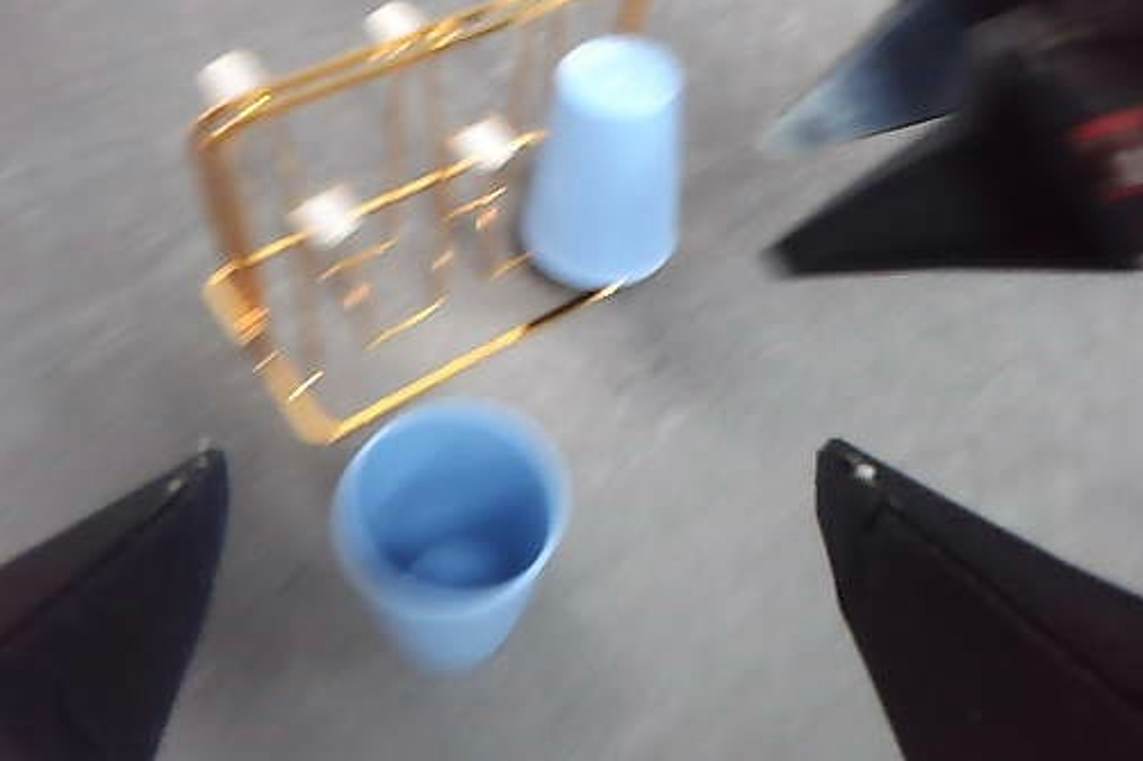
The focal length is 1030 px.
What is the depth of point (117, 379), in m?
0.543
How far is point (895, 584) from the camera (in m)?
0.110
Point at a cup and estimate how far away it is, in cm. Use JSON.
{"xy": [449, 509], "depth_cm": 45.1}
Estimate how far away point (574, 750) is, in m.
0.440
